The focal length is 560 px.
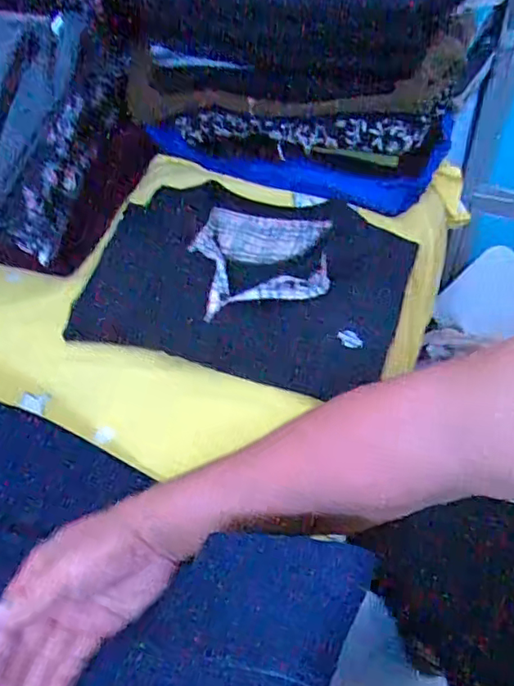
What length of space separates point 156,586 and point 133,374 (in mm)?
220

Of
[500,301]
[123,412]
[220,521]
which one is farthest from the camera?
[500,301]

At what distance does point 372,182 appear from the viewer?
0.724 m

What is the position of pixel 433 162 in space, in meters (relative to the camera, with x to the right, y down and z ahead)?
(0.236, -0.242, 0.762)

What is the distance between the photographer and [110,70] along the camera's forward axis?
0.667 meters

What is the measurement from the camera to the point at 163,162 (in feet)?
2.409

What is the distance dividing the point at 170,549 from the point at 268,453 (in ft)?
0.319

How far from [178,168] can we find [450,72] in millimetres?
340

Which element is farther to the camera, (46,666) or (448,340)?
(448,340)

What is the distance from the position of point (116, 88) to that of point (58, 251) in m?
0.214

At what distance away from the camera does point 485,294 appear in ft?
3.803

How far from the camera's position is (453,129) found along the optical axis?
2.471 ft

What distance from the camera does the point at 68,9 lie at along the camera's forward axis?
2.058ft

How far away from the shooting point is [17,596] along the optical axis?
1.227ft

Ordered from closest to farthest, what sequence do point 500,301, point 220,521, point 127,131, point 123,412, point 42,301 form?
point 220,521 → point 123,412 → point 42,301 → point 127,131 → point 500,301

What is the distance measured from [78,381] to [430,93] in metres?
0.512

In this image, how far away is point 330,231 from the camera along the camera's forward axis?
677mm

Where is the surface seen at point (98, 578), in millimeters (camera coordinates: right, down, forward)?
(-109, 162, 384)

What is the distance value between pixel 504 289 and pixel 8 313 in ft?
3.080

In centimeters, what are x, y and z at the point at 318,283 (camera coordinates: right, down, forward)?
(6.8, -6.5, 62.2)

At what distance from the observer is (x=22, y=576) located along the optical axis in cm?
38.4

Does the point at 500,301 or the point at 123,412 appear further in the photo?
the point at 500,301

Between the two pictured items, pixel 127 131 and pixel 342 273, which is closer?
pixel 342 273
